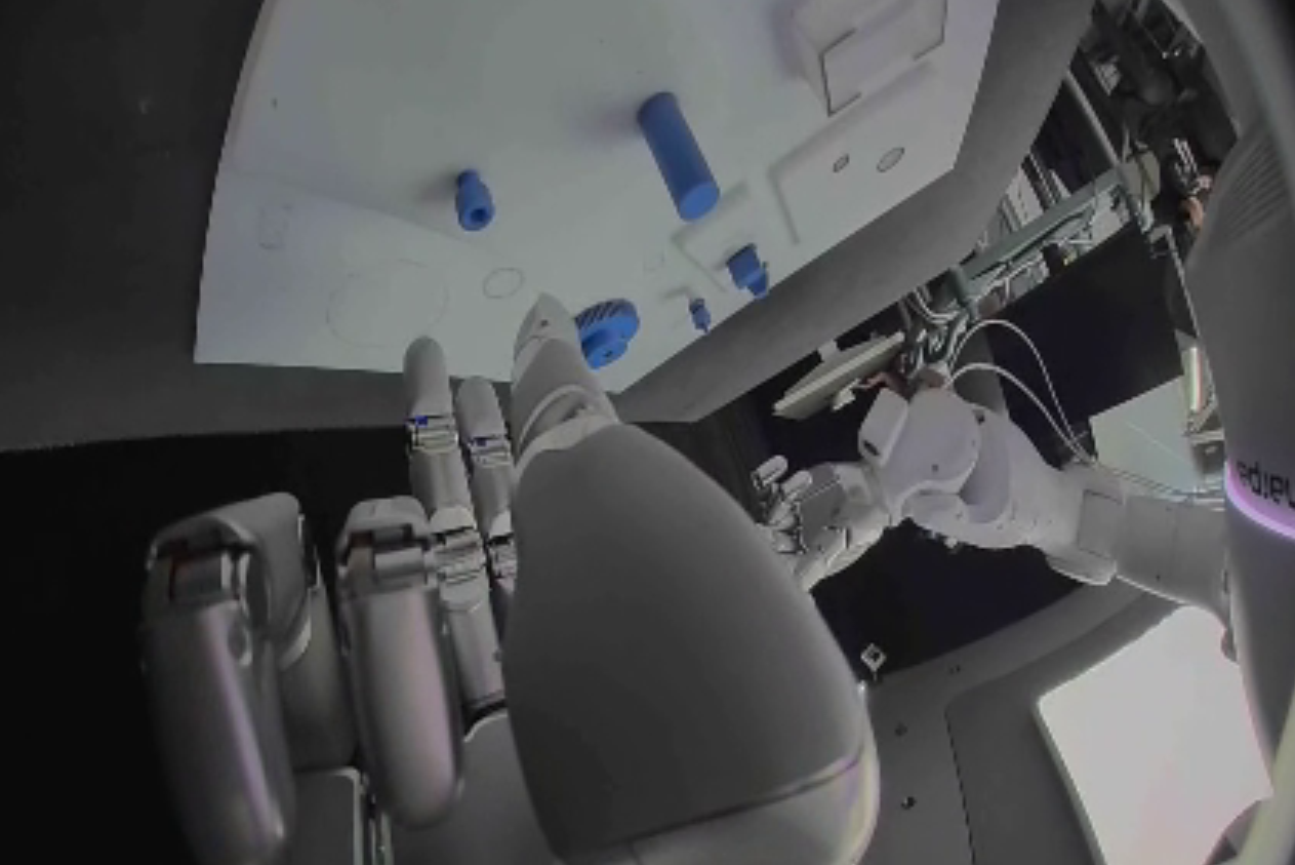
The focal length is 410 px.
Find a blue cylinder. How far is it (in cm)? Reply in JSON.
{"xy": [662, 127], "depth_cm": 12.8}
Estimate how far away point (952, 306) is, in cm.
88.3
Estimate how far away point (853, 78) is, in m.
0.13
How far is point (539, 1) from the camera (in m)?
0.09
